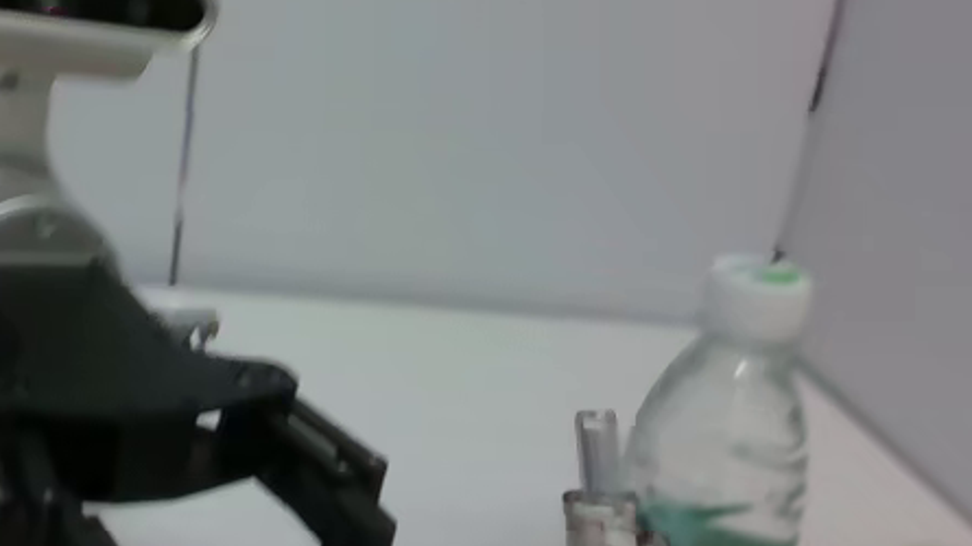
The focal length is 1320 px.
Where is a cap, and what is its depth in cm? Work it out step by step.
Location: (754, 293)
Endpoints: (748, 340), (765, 259)
Size in pixels = sqrt((765 - 748)^2 + (340 - 259)^2) = 83 px
Real size ≈ 2.7 cm
Depth = focal length * real size / size in pixels = 1320 * 2.7 / 83 = 42.9 cm
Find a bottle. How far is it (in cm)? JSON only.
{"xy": [715, 455], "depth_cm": 41.4}
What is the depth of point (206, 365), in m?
0.361
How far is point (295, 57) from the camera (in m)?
0.824
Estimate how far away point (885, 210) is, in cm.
77.2
